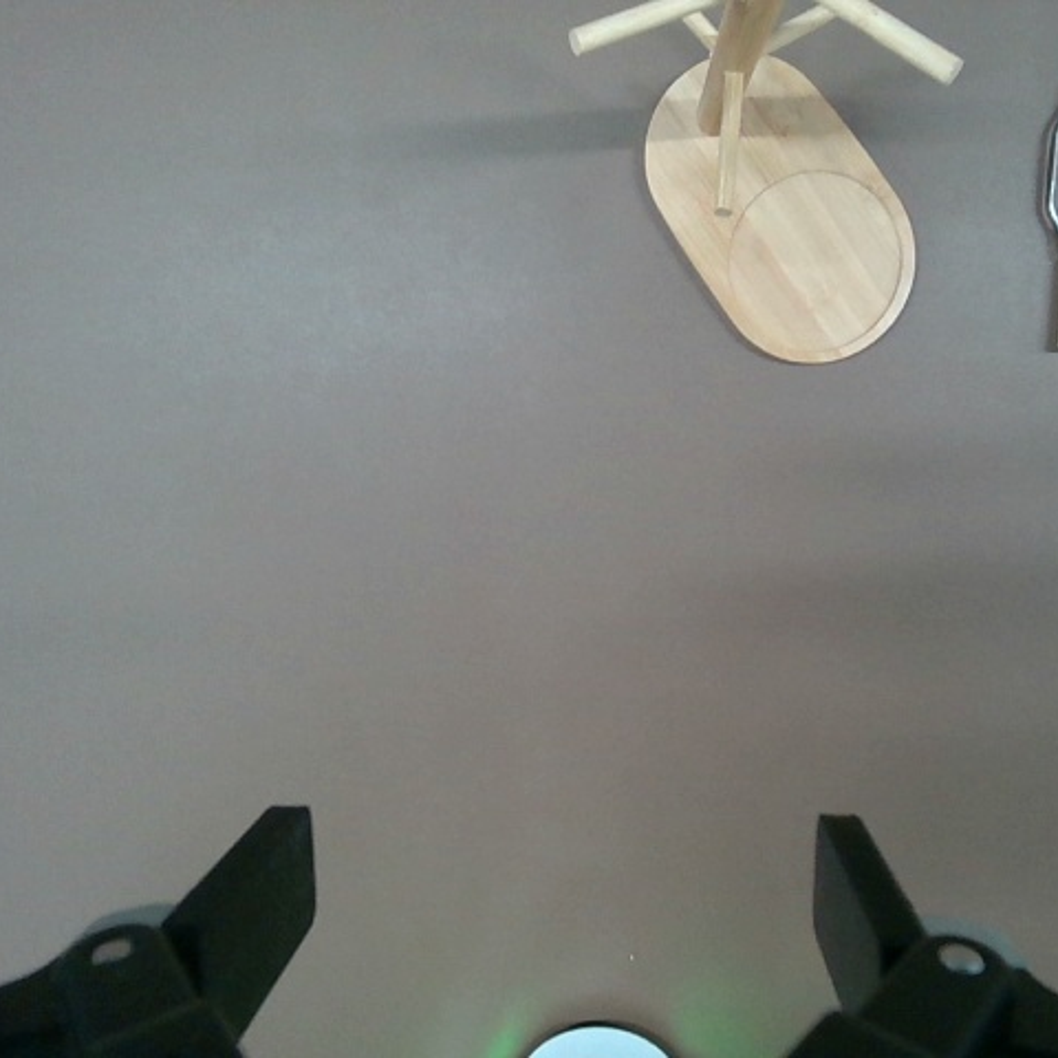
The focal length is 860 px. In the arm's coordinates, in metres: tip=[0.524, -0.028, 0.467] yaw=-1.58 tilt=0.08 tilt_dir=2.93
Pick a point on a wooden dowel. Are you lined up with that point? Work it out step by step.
Wooden dowel: at (580, 42)
Going straight down, the gripper lands at: (615, 517)
Gap right in the picture ≈ -0.003 m
Gap up in the picture ≈ 0.226 m
Picture right, in the arm's axes = (cos(yaw), sin(yaw)) = (cos(-1.58), sin(-1.58)) = (-0.009, -1.000)
Picture up, in the arm's axes = (-sin(yaw), cos(yaw)) = (1.000, -0.009)
Move = gap right · picture right + gap up · picture up = -0.003 · (-0.009, -1.000) + 0.226 · (1.000, -0.009) = (0.226, 0.001) m
Goal = tip + move = (0.524, -0.028) + (0.226, 0.001) = (0.750, -0.027) m
Distance to move = √(0.226² + 0.001²) = 0.226 m
Lined up (within 0.02 m)? 0.226 ≥ 0.02, so no
